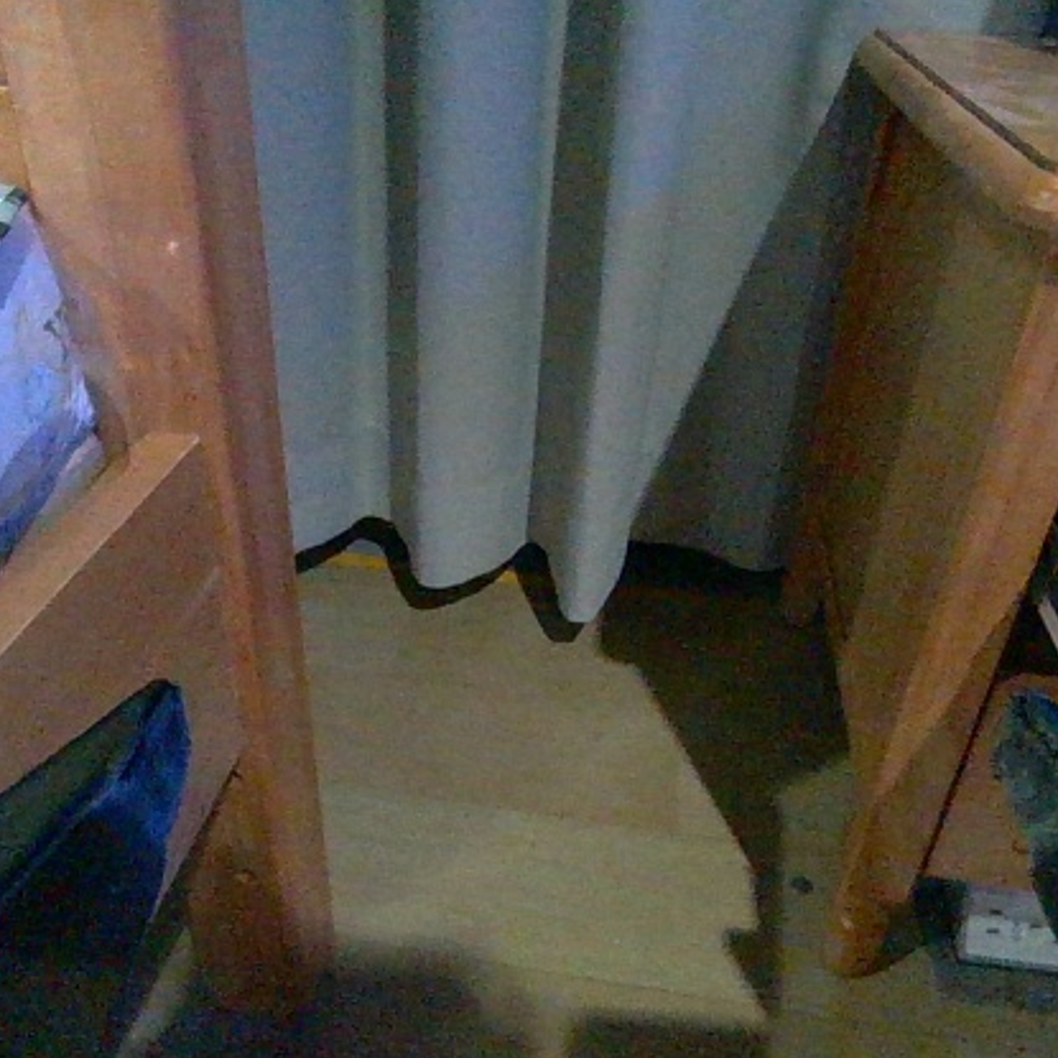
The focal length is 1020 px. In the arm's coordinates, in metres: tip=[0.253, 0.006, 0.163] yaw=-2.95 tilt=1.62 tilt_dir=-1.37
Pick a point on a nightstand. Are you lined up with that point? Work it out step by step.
Nightstand: pixel (957, 396)
Spot straight below the gripper: below the image
Error right in the image ≈ 0.202 m
Error up in the image ≈ 0.351 m
Image right, in the arm's axes = (cos(yaw), sin(yaw)) = (cos(-2.95), sin(-2.95)) = (-0.982, -0.190)
Image up, in the arm's axes = (-sin(yaw), cos(yaw)) = (0.190, -0.982)
Move = error right · image right + error up · image up = 0.202 · (-0.982, -0.190) + 0.351 · (0.190, -0.982) = (-0.132, -0.383) m
New position = tip + move = (0.253, 0.006) + (-0.132, -0.383) = (0.121, -0.377) m
Distance to move = √((-0.132)² + (-0.383)²) = 0.405 m
Lined up (within 0.02 m)? 0.405 ≥ 0.02, so no
